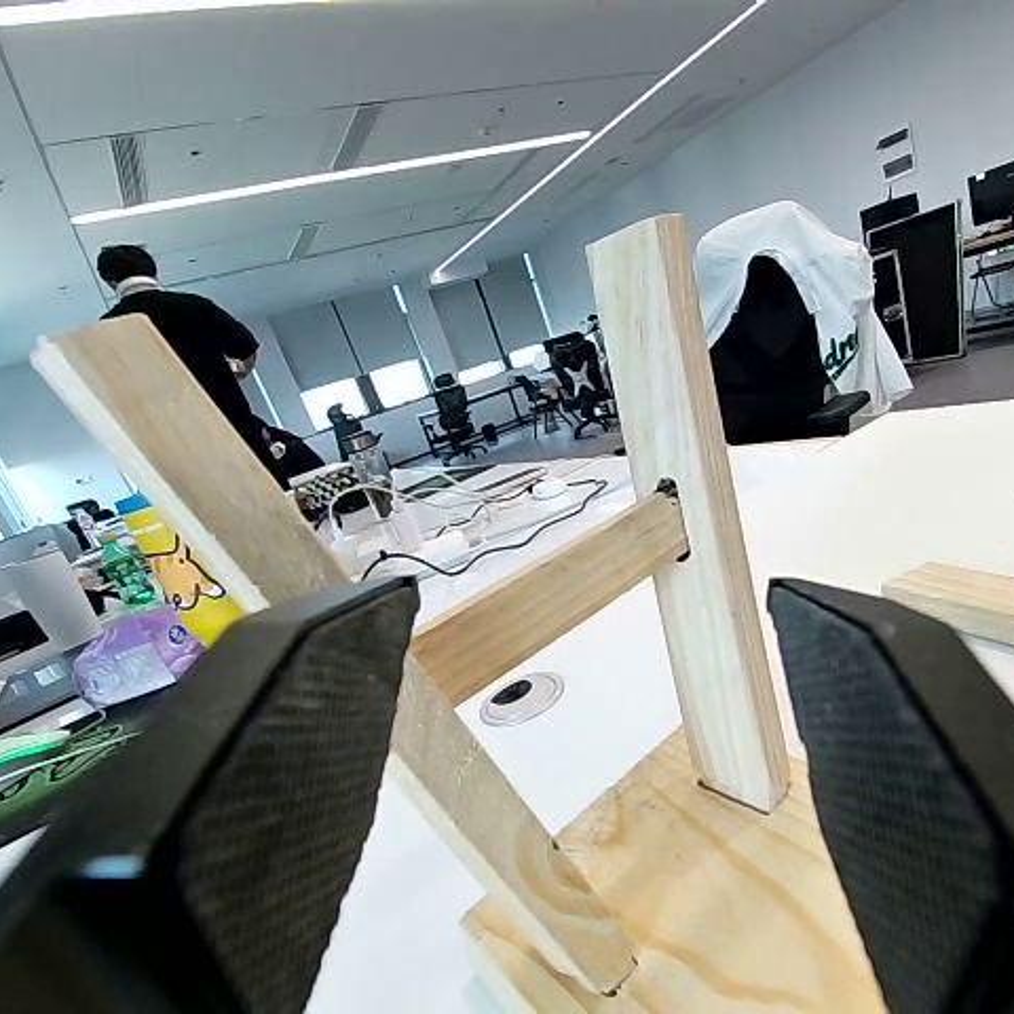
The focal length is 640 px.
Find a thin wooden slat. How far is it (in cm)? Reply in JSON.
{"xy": [639, 265], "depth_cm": 21.7}
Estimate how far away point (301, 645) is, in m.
0.07
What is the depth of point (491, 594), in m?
0.19
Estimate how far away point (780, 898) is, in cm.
20.0
